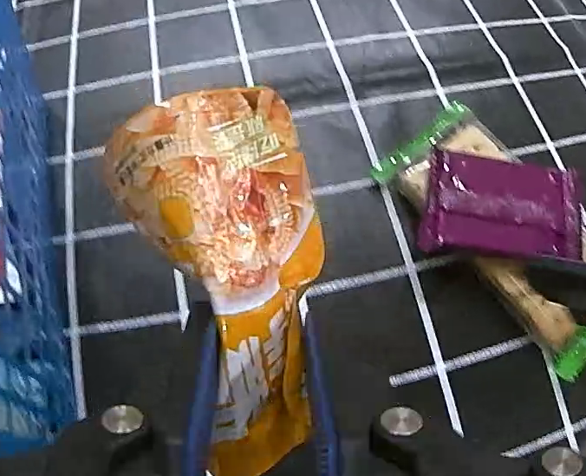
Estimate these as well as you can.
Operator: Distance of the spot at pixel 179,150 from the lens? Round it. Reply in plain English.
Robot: The spot at pixel 179,150 appears at a camera distance of 12 centimeters.
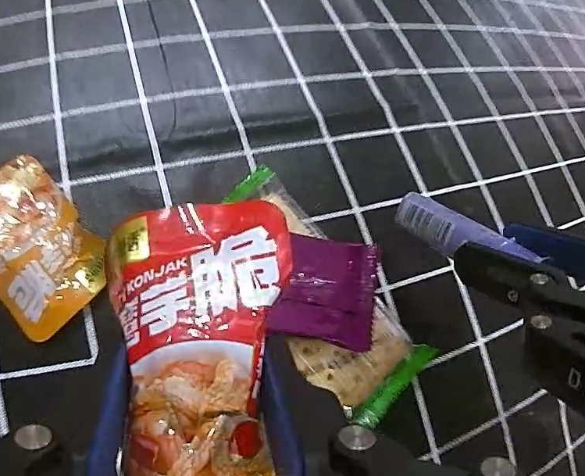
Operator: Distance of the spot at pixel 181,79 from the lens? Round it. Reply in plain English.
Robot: The spot at pixel 181,79 appears at a camera distance of 28 centimeters.
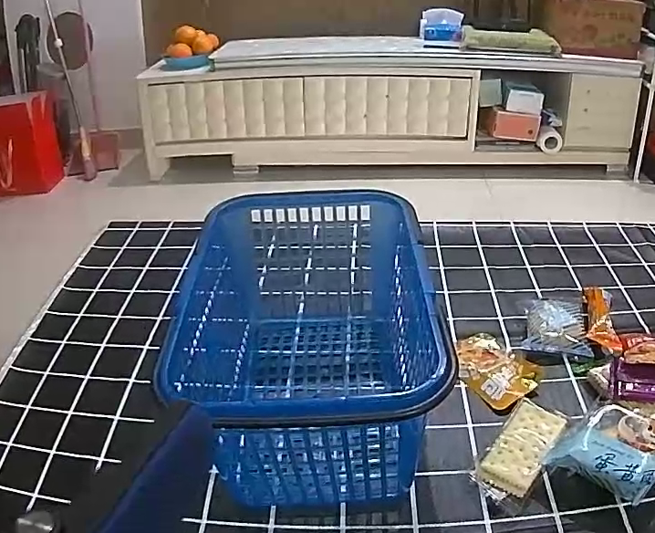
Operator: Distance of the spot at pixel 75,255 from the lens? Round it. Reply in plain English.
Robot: The spot at pixel 75,255 appears at a camera distance of 158 centimeters.
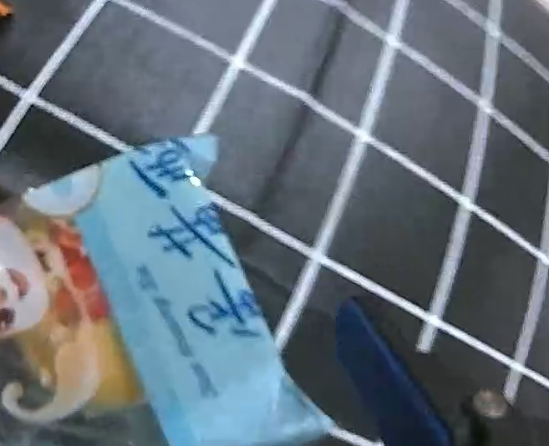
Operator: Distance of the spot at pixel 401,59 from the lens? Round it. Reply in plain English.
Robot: The spot at pixel 401,59 appears at a camera distance of 19 centimeters.
